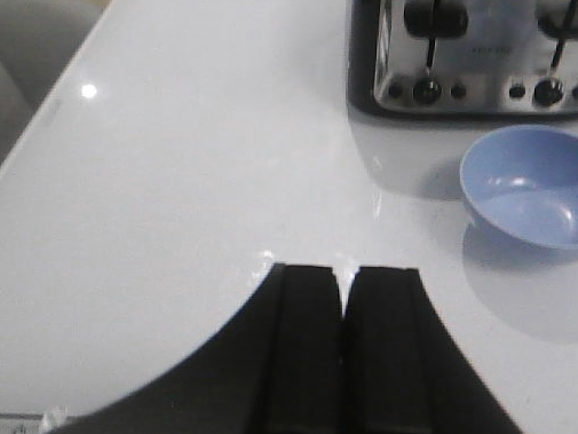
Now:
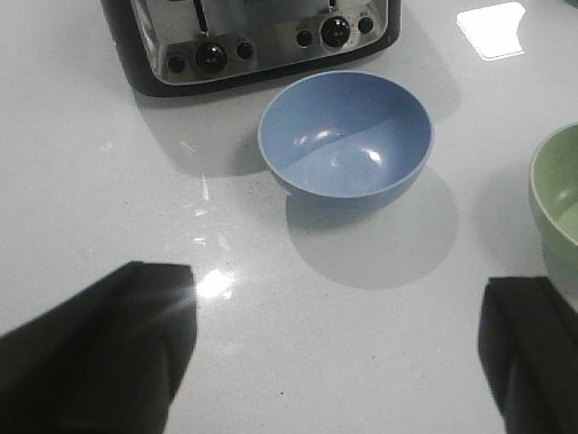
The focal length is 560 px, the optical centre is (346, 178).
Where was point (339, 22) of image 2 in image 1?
[555, 84]
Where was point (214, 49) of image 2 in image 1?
[432, 85]
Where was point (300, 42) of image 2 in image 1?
[511, 95]
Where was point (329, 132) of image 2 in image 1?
[524, 181]
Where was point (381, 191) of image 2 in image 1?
[572, 248]
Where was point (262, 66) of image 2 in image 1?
[470, 109]
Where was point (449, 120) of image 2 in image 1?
out of view
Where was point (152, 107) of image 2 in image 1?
[360, 121]
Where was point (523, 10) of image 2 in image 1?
out of view
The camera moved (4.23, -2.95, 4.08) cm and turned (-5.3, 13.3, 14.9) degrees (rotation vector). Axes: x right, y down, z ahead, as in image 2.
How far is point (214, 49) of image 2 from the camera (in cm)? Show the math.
Same point in image 1: (432, 85)
Lens distortion: small
Corrected for the turn = (432, 85) rotated by (5.3, -13.3, -14.9) degrees = (269, 29)
Shift in x = 269 − 214 = 55 px
Pixels from centre = 269 − 346 = -77 px
Depth = (focal length × move right − pixels from centre × move ahead) / shift = (560 × 4.23 − (-77) × 4.08) / 55 = (2368.8 − (-314.16)) / 55 = 2682.96 / 55 = 48.8 cm
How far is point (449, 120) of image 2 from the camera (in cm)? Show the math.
Same point in image 1: out of view, so can't triangulate
Estimated depth ≈ 51.5 cm
